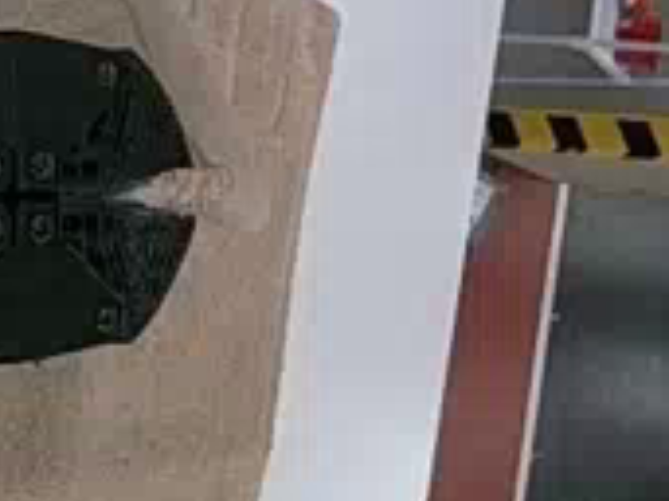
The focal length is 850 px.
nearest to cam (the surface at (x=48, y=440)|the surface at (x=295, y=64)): The surface at (x=48, y=440).
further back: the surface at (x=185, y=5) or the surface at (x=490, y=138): The surface at (x=490, y=138).
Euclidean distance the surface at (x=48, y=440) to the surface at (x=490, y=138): 204 cm.
